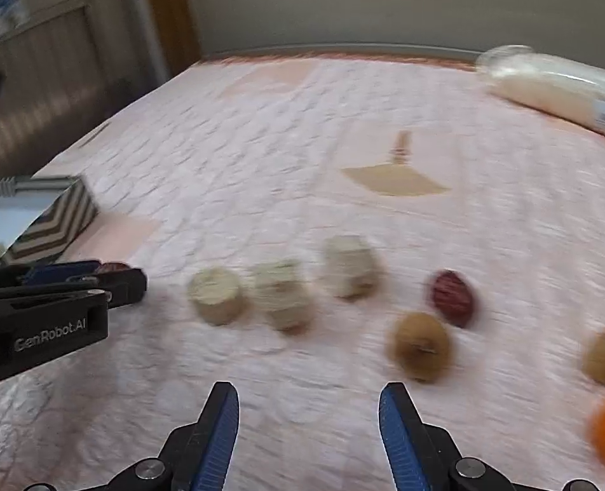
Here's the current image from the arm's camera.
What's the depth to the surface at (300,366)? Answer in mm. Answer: Maybe 163 mm.
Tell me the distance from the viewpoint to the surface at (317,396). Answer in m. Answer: 0.150 m or so.
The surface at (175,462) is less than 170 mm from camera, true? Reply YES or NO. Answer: YES
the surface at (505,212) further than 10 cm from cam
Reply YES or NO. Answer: YES
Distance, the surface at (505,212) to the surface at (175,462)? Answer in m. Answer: Just about 0.233 m.
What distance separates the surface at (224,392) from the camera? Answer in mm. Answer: That's 101 mm.
